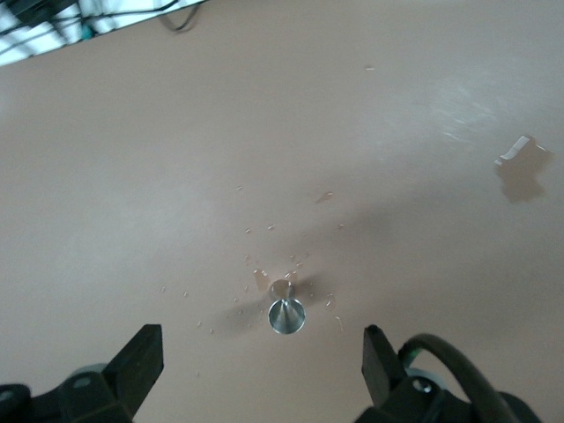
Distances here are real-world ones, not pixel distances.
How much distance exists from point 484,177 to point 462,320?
24.5 cm

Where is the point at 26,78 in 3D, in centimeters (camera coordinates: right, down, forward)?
(-38.8, -20.5, 51.0)

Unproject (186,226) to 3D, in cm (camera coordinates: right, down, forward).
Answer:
(-15.5, 1.7, 53.7)

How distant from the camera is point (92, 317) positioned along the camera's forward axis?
533 mm

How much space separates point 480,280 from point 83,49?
0.739 m

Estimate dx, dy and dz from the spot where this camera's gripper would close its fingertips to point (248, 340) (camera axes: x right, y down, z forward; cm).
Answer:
(-4.8, 14.1, 38.8)

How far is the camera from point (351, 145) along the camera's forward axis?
55.1cm

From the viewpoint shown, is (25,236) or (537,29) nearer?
(25,236)

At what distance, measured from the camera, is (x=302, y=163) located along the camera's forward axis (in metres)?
0.547

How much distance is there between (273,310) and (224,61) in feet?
1.256

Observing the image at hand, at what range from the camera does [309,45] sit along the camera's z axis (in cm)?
53.9

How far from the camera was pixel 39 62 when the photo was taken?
51.1 centimetres

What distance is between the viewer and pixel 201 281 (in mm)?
542

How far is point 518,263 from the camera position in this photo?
0.582m

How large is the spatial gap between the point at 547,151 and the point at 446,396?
0.641 meters

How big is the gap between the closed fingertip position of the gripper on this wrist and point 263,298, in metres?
0.394

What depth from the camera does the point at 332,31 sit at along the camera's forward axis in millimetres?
541

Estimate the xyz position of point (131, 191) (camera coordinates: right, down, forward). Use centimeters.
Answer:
(-23.8, -3.6, 52.9)

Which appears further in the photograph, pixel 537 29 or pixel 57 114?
pixel 537 29

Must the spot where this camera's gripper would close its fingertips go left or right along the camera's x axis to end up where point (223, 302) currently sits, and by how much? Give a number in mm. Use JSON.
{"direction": "left", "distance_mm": 88}

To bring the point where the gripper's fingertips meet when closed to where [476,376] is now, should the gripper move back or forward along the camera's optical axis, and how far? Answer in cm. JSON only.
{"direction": "back", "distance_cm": 6.4}

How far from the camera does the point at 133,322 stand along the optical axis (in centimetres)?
53.8

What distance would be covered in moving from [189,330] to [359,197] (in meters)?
0.347

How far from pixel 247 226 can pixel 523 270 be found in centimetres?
48.0
